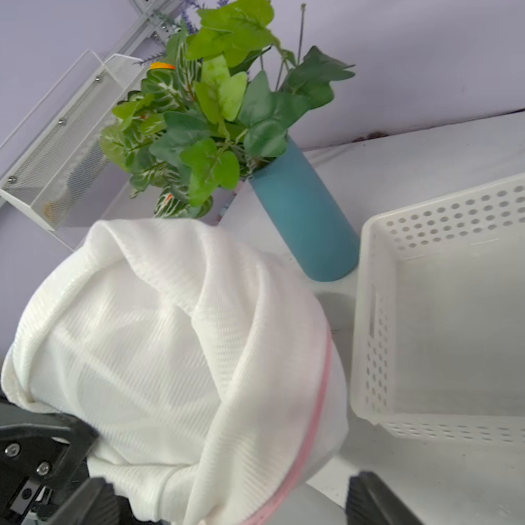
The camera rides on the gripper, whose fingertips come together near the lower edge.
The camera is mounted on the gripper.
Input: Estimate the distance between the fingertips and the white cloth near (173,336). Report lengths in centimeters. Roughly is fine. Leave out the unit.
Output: 6
